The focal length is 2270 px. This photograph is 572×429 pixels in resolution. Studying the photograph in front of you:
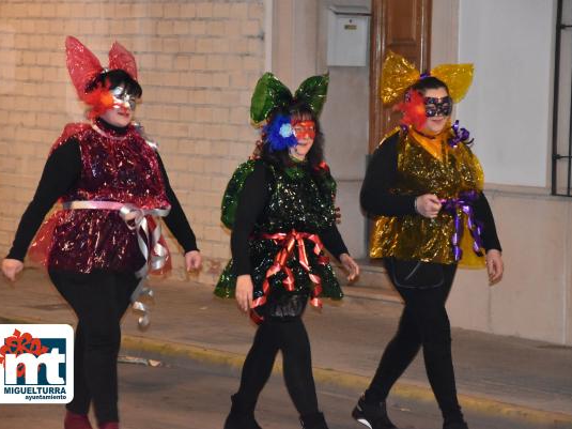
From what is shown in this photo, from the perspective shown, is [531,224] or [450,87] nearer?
[450,87]

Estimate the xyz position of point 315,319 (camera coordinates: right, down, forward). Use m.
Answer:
(0.25, 0.86, 18.66)

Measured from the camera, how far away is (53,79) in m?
23.8

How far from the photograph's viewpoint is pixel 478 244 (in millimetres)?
12480

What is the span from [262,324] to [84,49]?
1.76m

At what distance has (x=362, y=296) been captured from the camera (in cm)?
1963

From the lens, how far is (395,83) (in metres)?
12.7

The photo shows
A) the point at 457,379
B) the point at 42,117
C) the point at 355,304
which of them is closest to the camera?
the point at 457,379

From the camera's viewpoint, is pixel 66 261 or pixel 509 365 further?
pixel 509 365

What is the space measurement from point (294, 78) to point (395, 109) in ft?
23.5

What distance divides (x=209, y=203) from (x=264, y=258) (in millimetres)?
10108

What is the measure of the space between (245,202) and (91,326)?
38.6 inches

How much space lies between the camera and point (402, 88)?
12696mm

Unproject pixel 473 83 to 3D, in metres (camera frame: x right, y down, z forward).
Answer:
(1.49, -1.04, 18.03)

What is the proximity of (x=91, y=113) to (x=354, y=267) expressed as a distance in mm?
1590

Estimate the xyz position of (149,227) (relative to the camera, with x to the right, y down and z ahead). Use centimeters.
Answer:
(-72, 7, 1189)

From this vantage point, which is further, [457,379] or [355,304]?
[355,304]

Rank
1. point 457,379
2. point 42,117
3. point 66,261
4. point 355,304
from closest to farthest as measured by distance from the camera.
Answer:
1. point 66,261
2. point 457,379
3. point 355,304
4. point 42,117

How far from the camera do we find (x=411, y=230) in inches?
480

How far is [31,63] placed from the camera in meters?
24.2

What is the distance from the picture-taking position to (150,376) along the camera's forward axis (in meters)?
15.9

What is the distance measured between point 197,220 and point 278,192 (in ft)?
34.4

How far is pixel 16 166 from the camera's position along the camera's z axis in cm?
2452
